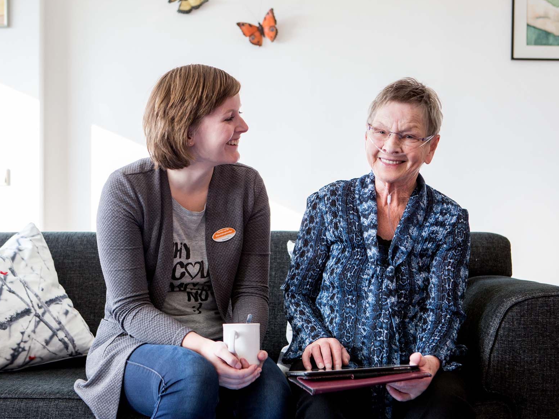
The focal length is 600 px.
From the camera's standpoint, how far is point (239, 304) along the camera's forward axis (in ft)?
4.94

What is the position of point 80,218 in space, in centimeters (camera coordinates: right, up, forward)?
(-93, -4, 277)

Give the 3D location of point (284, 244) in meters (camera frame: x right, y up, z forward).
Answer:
(0.02, -0.12, 2.03)

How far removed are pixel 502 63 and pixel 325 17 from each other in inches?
33.2

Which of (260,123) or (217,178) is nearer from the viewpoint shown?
(217,178)

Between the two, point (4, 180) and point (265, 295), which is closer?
point (265, 295)

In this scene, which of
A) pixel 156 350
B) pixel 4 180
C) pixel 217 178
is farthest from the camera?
pixel 4 180

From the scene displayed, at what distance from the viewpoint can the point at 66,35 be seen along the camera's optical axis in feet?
8.97

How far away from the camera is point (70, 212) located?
9.09 feet

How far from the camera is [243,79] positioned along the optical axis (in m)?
2.77

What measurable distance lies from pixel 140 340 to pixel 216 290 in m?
0.22

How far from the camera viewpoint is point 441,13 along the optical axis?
9.12ft

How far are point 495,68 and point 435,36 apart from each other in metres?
0.31

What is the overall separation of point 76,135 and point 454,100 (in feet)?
5.78

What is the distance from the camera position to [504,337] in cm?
148

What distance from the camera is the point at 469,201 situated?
281 centimetres

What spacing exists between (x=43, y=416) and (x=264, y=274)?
0.63 m

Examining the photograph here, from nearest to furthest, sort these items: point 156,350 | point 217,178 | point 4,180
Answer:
1. point 156,350
2. point 217,178
3. point 4,180

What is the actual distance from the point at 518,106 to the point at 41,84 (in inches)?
86.2

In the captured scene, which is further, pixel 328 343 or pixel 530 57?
pixel 530 57

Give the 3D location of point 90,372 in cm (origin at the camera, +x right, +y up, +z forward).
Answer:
(-45, -39, 140)

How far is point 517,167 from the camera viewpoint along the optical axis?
2.82 metres

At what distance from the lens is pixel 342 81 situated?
2.79 meters
